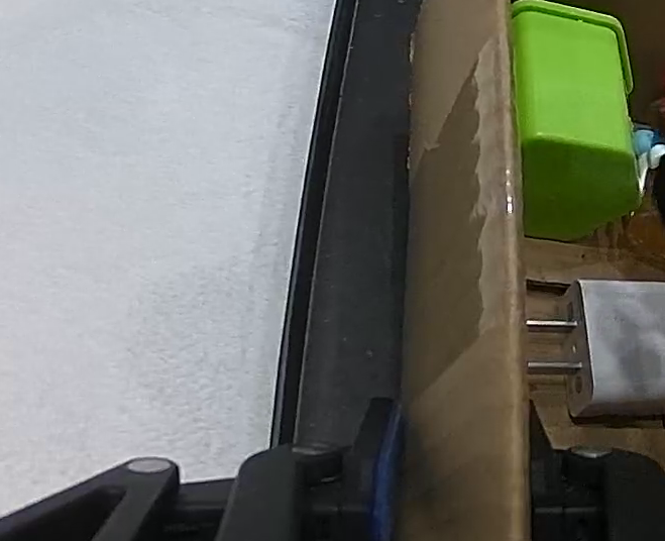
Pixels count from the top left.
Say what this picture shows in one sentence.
A black gripper straddles the wall of a brown cardboard box that holds a bright green container and a white plug with two metal prongs, next to a white surface with a black edge.

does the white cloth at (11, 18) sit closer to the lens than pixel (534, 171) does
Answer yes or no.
No.

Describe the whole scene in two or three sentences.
The wall of a brown box, partly covered in shiny tape, runs down the picture, with black gripper fingers on either side of it at the bottom. To the right, inside the box, are a bright green plastic container, a white two-pronged plug and some partly visible small items. To the left is a black strip bordering a wide, white, slightly textured surface.

